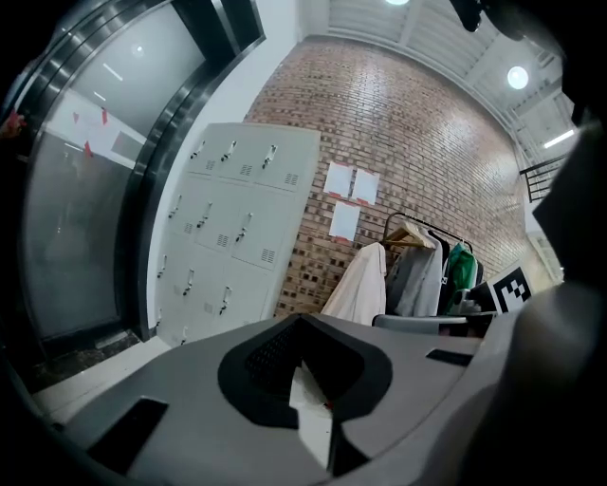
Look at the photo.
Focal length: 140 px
[request] From where this photo was taken, how far away is pixel (408, 197)? In centimetres, please.
[reply] The depth of pixel (408, 197) is 117.2 cm.
[request] How much farther away does pixel (287, 121) sit than pixel (399, 284)? In centimetres, please.
[reply] The extra depth of pixel (287, 121) over pixel (399, 284) is 36.4 cm.
[request] Find how much deeper pixel (428, 203) is than pixel (277, 183) in this image. In centimetres, please.
[reply] Subtracting the depth of pixel (277, 183) from that of pixel (428, 203) gives 38.2 cm.
